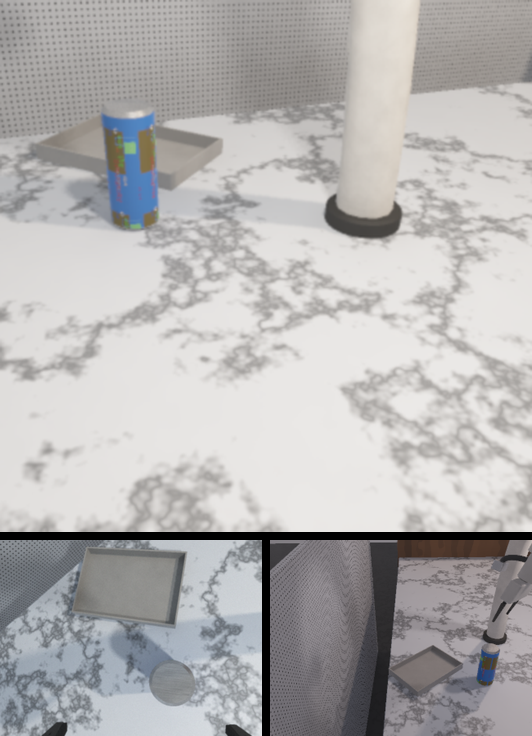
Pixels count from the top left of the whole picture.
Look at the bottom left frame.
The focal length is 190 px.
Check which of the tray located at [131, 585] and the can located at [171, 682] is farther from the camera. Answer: The tray is deeper.
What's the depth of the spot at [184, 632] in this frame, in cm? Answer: That's 36.1cm.
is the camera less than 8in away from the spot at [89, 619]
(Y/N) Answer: N
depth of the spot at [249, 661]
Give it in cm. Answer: Close to 33.4cm.
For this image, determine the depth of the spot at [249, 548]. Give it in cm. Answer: Roughly 35.9cm.
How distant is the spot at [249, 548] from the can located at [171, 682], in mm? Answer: The distance is about 311mm.
